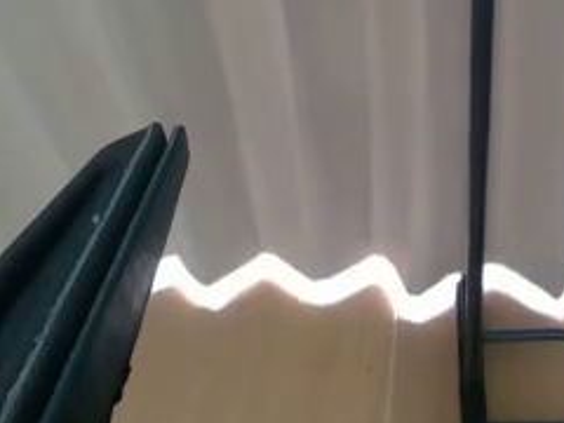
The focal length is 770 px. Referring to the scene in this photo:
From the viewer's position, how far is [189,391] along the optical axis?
4.135 feet

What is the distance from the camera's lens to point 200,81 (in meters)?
1.090

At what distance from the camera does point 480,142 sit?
0.825m

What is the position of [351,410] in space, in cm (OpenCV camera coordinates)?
(10.8, 30.0, 117.9)

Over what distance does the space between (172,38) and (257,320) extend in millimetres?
515

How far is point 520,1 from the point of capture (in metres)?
0.911

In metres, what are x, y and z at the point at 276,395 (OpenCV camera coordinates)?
(-0.004, 0.285, 1.224)

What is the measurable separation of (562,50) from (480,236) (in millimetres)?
258

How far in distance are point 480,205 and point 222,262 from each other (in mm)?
579

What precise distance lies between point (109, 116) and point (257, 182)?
0.238m

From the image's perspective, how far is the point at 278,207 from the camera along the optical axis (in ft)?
4.060

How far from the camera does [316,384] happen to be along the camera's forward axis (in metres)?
1.222

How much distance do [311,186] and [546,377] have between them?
463 mm

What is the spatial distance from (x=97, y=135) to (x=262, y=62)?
291 mm

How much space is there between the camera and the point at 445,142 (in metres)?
1.065

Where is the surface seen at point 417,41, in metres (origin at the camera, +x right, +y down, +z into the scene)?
(0.169, -0.214, 0.941)

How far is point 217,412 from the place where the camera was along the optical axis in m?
1.226

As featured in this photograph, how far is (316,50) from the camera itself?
3.250 feet
